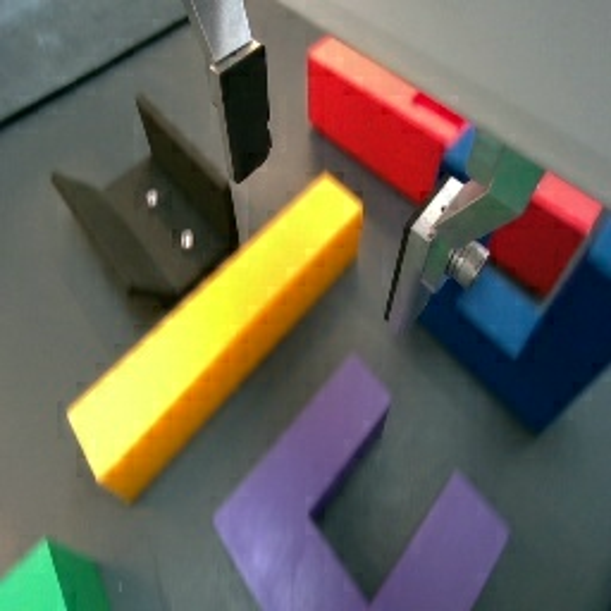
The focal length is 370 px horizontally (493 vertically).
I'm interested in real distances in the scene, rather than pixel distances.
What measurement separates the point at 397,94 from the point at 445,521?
0.746 ft

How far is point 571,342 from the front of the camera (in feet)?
0.58

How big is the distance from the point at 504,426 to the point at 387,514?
0.08 meters

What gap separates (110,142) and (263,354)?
0.24m

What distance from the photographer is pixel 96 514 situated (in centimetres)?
20.9

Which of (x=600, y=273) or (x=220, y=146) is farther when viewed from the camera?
(x=220, y=146)

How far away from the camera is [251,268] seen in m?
0.23

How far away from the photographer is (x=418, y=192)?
0.974 feet

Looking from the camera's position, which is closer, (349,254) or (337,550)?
(337,550)

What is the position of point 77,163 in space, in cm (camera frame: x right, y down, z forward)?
(-20.8, -10.0, 34.7)

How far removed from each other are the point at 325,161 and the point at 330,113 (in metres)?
0.03

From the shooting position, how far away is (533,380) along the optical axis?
0.20 metres

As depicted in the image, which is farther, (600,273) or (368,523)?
(368,523)

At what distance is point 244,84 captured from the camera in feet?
0.50

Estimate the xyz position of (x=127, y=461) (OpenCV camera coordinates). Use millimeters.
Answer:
(-88, 61, 191)

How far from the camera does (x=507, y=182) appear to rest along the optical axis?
91 millimetres

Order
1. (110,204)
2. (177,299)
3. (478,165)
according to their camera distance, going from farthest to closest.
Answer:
(110,204), (177,299), (478,165)

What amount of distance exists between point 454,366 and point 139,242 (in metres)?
0.24

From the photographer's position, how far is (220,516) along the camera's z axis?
0.18m

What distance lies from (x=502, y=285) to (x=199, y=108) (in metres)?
0.31

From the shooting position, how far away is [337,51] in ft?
1.04

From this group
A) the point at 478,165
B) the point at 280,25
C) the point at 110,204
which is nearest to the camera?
the point at 478,165

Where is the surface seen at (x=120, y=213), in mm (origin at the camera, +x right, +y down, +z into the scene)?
(-147, -57, 305)
